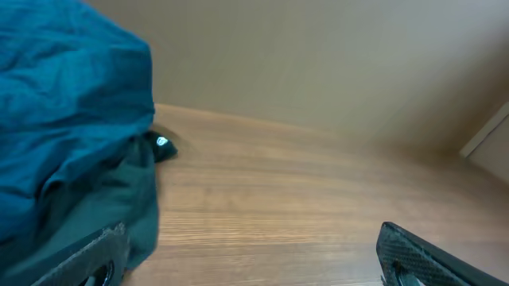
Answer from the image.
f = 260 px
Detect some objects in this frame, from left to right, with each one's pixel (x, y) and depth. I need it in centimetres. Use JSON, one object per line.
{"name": "blue cloth", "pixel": [75, 85], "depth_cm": 28.4}
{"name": "dark green cloth", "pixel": [123, 190], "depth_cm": 28.1}

